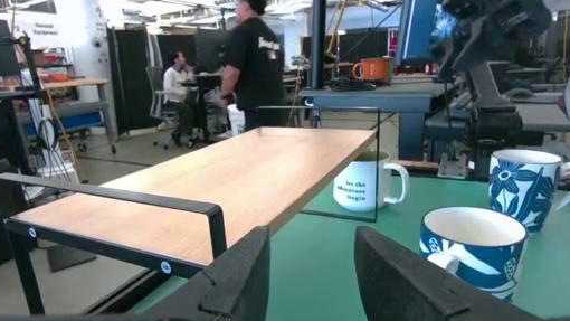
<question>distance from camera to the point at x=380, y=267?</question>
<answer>8 centimetres</answer>
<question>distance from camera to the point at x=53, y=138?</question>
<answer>241 centimetres</answer>
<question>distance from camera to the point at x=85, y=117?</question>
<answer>349 centimetres</answer>
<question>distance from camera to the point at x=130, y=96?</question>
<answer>379 centimetres</answer>
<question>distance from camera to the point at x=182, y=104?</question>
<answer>396 centimetres</answer>
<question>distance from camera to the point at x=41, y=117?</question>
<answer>235 centimetres</answer>
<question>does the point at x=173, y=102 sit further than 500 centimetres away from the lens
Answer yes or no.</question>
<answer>no</answer>
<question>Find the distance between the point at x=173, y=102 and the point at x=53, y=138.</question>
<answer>166 centimetres</answer>
